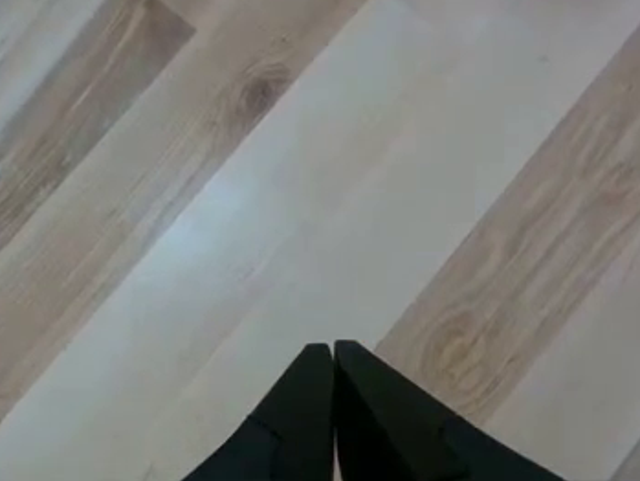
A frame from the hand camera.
Please verify whether the lens is less than 0.3m from the point at x=419, y=74.
yes

Please verify whether the lens is less than 0.1m from the point at x=580, y=98.
no

Please verify whether the lens is less than 0.5m from the point at x=457, y=116.
yes

Please verify whether the lens is less than 0.13m from the point at x=501, y=314.
no

Please verify whether the lens is less than 0.4m from the point at x=143, y=399.
yes

Please verify whether the lens is less than 0.1m from the point at x=626, y=213.
no

Checking: how far is the point at x=239, y=136 from my camera right now?
Looks like 0.226m.

